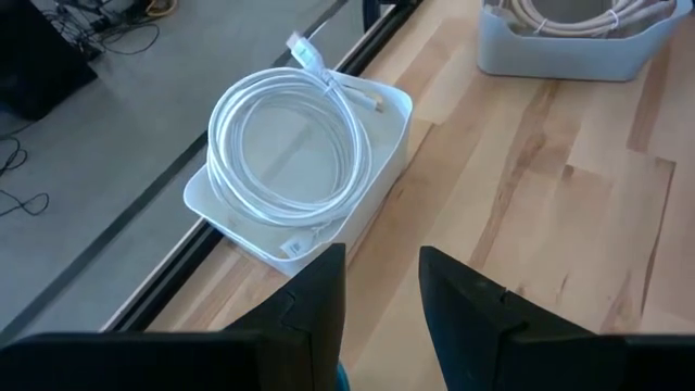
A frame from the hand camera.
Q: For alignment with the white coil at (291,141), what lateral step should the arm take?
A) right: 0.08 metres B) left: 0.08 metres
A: B
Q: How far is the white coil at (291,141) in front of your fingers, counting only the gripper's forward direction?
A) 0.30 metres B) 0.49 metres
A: A
